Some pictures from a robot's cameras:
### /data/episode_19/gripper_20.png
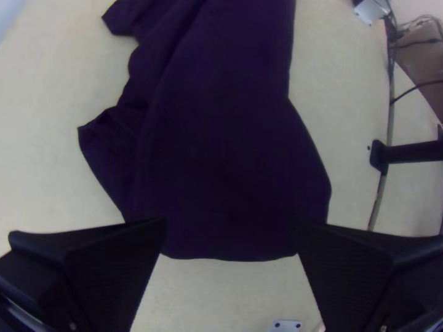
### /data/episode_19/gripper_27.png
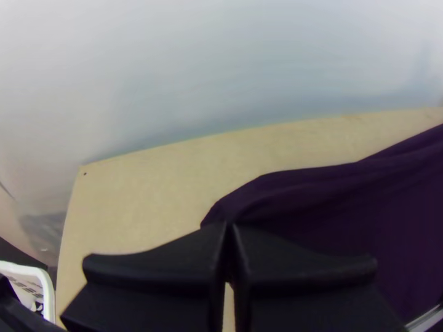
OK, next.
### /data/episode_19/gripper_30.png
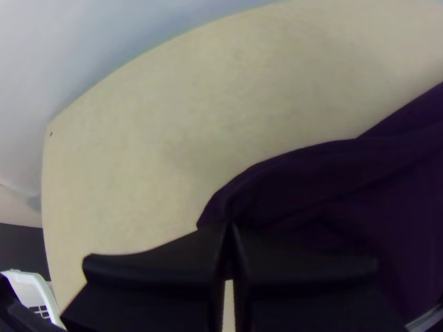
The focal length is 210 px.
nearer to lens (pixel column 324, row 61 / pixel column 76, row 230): pixel column 324, row 61
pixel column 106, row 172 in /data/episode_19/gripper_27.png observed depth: 37.8 centimetres
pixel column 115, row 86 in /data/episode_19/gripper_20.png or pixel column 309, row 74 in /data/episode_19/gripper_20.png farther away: pixel column 309, row 74 in /data/episode_19/gripper_20.png
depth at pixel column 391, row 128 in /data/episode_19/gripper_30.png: 12.5 centimetres
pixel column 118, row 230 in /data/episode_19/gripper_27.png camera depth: 29.2 centimetres
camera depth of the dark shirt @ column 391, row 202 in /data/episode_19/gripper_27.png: 25.2 centimetres
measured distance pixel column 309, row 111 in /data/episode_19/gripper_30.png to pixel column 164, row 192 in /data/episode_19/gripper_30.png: 13.2 centimetres
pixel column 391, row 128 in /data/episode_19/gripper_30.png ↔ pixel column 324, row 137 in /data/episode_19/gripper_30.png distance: 6.1 centimetres
